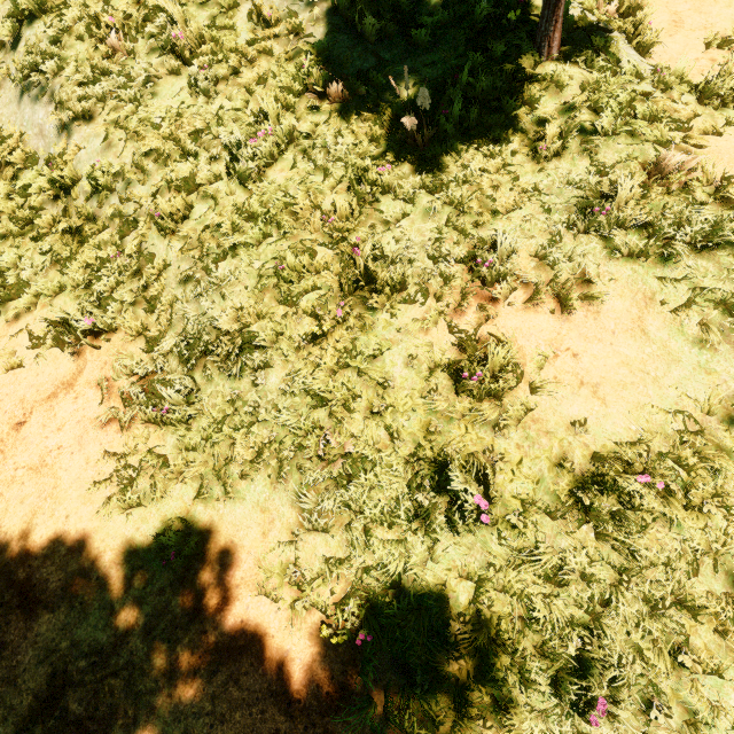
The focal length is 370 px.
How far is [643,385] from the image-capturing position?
305cm

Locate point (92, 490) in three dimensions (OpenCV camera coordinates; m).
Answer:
(-2.73, 1.22, 3.65)

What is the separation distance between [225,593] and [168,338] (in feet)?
8.46

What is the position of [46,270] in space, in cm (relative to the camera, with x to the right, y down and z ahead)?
(-420, -127, 481)

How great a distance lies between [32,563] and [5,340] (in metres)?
2.81

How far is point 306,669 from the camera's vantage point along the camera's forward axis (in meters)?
2.95

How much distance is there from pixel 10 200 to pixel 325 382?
18.5ft

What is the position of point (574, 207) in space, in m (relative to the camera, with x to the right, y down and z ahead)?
(2.09, -1.61, 3.70)

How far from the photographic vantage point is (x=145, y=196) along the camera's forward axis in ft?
14.8

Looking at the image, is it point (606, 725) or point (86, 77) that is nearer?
point (606, 725)

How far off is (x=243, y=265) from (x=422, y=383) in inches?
90.0

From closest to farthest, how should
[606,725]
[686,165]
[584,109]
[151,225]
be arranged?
[606,725] → [686,165] → [584,109] → [151,225]

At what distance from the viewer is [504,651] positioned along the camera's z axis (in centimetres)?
266

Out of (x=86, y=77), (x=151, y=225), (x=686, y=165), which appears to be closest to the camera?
(x=686, y=165)

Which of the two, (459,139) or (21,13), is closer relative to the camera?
(459,139)

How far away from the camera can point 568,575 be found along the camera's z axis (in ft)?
9.15

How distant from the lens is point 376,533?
10.2 ft

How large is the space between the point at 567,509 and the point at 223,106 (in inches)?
237

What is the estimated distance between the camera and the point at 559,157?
3.94m

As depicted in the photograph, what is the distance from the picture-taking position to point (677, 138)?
3.85 m

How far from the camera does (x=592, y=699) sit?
101 inches

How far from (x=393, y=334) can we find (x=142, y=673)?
142 inches

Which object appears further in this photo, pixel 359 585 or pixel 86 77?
pixel 86 77
